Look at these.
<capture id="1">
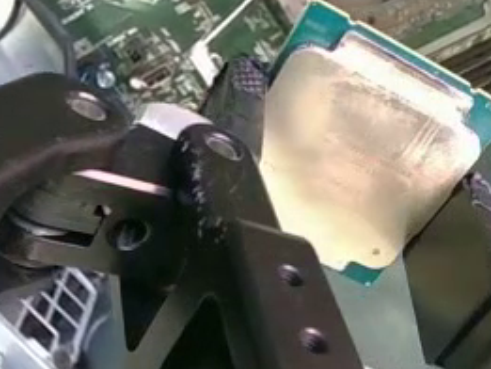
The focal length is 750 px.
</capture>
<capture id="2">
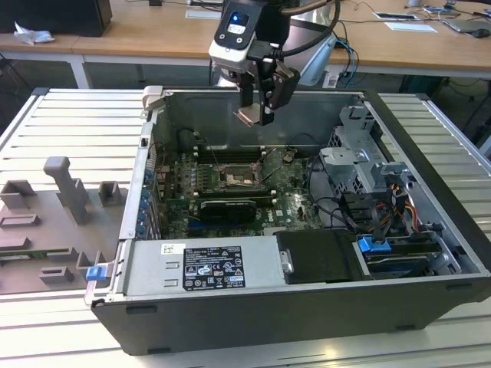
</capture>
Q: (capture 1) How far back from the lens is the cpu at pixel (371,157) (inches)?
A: That's 5.6 in.
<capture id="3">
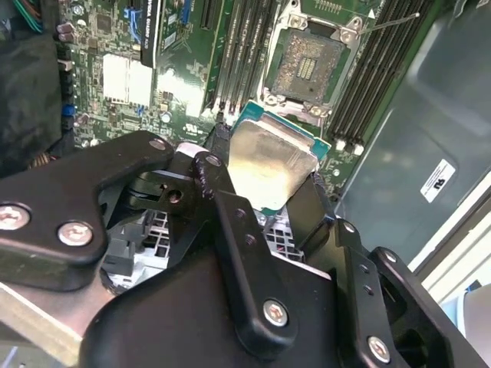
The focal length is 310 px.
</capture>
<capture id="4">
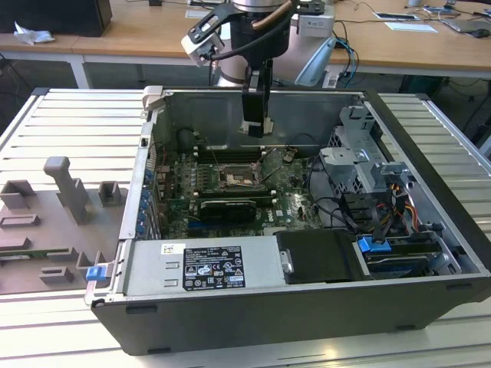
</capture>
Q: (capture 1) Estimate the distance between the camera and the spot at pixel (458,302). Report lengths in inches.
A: 5.1 in or so.
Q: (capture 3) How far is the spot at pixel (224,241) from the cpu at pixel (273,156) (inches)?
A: It's about 3.0 in.
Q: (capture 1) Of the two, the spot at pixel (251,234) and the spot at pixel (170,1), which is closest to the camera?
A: The spot at pixel (251,234) is closer to the camera.
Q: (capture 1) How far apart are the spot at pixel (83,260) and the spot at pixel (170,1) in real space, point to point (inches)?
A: Roughly 9.1 in.
